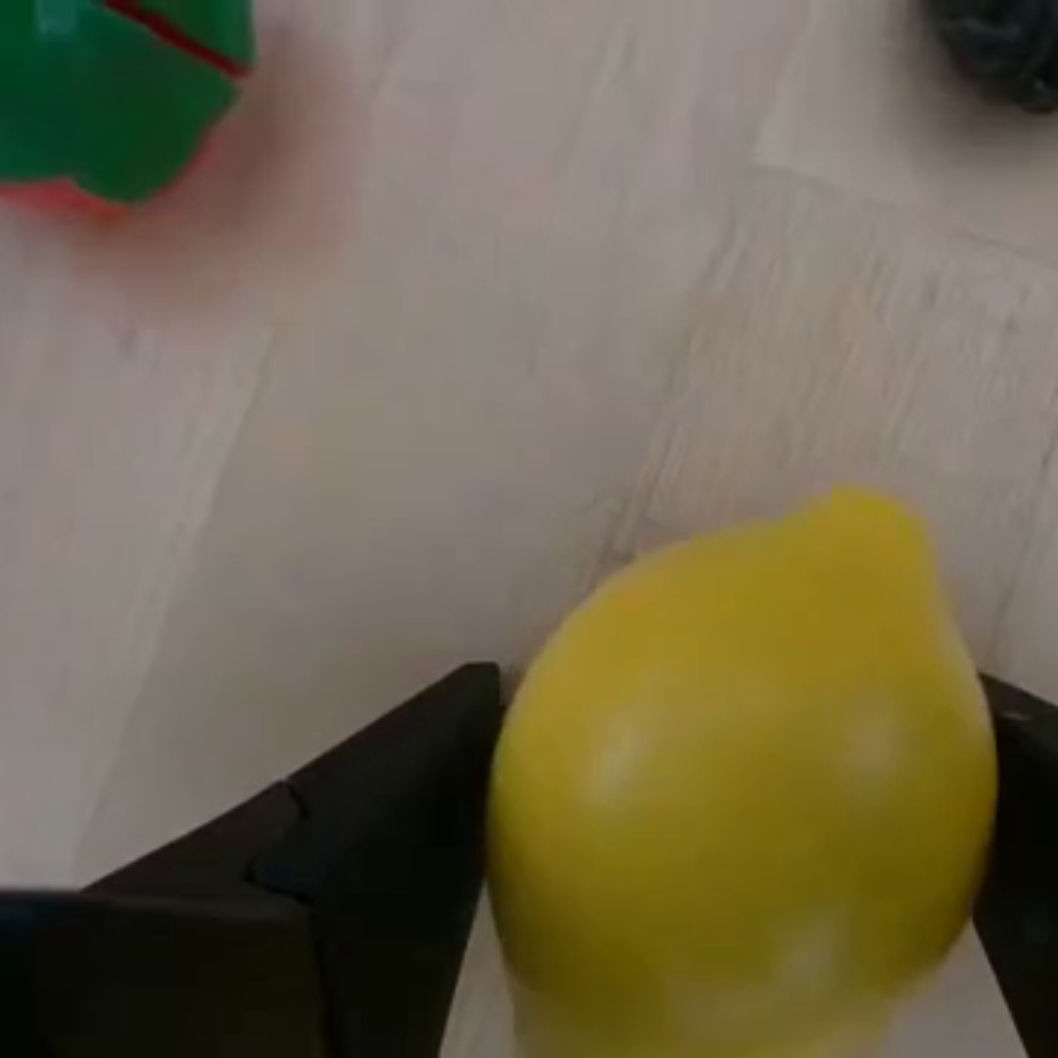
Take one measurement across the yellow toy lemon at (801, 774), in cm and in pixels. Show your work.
Physical span ≈ 4.1 cm
Endpoints: (495, 774), (994, 774)
Apparent span = 994 - 495 = 499 px
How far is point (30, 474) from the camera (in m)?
0.114
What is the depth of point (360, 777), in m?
0.075
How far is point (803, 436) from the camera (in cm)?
11.0
